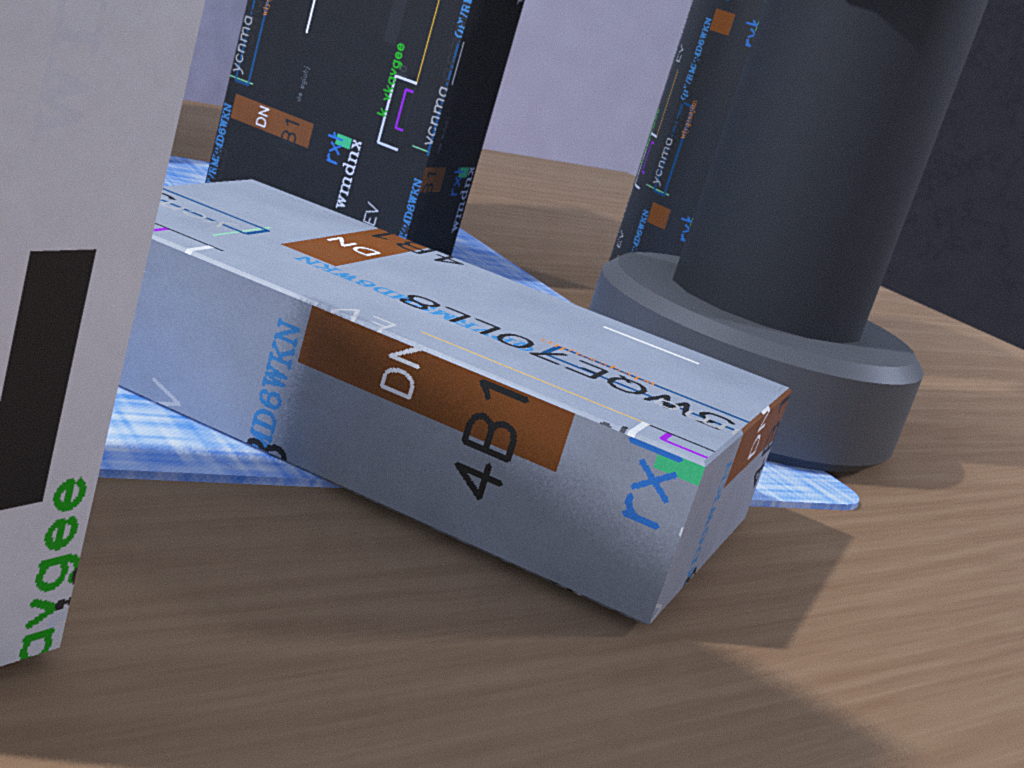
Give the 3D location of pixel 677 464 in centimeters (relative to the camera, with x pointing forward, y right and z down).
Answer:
(29.1, 3.3, 1.6)

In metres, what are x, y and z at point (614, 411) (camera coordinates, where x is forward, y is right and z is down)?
(0.304, 0.021, 0.006)

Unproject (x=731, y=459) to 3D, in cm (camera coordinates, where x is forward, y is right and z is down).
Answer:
(31.7, 4.8, 1.6)

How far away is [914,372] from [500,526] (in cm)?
19.4

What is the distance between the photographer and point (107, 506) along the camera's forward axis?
0.284 m

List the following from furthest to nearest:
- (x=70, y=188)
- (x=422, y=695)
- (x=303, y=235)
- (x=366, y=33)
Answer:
1. (x=366, y=33)
2. (x=303, y=235)
3. (x=422, y=695)
4. (x=70, y=188)

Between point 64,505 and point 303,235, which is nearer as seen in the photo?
point 64,505

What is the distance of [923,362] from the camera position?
0.653 metres

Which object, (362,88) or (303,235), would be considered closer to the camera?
(303,235)

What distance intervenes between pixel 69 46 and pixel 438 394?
139 millimetres

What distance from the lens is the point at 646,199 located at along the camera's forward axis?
53.7 cm

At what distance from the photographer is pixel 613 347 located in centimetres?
35.4

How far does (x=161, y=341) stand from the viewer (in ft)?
1.089

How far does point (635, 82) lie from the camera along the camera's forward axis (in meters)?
3.153

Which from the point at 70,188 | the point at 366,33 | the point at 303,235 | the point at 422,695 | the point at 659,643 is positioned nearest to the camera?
the point at 70,188

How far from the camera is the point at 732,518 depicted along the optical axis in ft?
1.166

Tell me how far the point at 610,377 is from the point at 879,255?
153 mm

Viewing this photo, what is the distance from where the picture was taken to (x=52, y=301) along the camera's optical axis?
19.8 cm

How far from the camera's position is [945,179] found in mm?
3527

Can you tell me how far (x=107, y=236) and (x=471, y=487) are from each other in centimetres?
12.5

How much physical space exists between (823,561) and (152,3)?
24.1 centimetres

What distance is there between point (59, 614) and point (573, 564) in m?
0.114

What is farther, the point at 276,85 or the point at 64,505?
the point at 276,85
